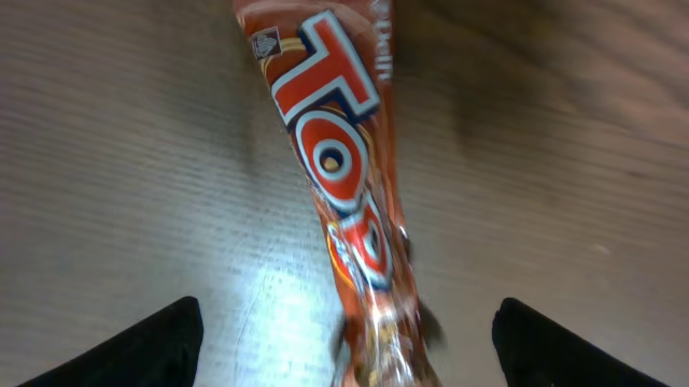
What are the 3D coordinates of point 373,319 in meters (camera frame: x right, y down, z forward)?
(0.009, 0.045, 0.126)

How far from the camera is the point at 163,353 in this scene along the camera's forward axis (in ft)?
0.25

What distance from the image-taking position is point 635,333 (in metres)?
0.18

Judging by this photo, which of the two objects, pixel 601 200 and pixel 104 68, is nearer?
pixel 104 68

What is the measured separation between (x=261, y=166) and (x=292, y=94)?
4.0 cm

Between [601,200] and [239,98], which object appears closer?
[239,98]

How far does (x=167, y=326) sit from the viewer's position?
0.258 ft

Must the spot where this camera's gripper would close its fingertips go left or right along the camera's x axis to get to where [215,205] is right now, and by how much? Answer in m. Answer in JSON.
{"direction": "left", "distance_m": 0.052}

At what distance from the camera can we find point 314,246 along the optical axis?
14.8cm

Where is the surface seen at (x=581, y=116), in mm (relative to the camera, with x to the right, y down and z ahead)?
(95, -32, 141)

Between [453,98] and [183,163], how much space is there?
4.21 inches

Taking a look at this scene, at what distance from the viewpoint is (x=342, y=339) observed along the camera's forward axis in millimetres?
162

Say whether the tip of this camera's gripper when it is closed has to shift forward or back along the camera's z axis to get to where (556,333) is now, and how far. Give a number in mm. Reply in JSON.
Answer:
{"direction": "back", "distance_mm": 24}

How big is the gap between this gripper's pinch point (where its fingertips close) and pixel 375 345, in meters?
0.04

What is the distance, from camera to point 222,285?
0.493ft

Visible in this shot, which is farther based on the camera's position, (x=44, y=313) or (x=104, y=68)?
(x=44, y=313)

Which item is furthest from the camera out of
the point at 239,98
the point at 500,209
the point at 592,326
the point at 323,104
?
the point at 592,326

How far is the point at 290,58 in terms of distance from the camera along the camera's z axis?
0.10 metres

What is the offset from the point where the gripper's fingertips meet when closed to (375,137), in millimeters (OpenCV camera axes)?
(10, -52, 17)

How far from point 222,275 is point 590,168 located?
0.16 meters

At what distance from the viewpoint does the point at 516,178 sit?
0.15 m

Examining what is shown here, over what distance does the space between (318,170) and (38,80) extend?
0.10 meters

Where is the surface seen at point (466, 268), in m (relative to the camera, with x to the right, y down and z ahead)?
(0.054, 0.033, 0.157)

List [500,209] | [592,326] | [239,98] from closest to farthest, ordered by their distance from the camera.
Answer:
[239,98] < [500,209] < [592,326]

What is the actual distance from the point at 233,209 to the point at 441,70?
0.10 metres

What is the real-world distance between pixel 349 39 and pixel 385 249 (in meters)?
0.07

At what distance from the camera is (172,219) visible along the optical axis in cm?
14.0
